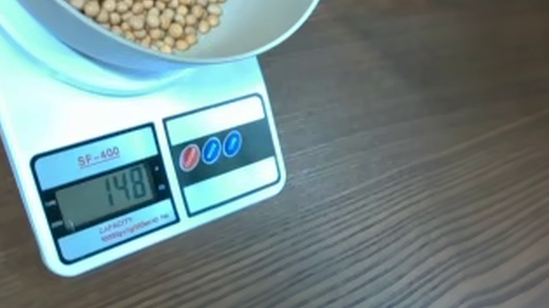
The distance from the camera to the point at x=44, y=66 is 10.2 in.
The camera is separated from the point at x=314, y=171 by 15.0 in.
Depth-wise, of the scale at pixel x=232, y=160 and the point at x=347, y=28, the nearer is the scale at pixel x=232, y=160.
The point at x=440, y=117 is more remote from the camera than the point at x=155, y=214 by 6.6 in.
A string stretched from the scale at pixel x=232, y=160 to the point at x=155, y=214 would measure 2.2 in.
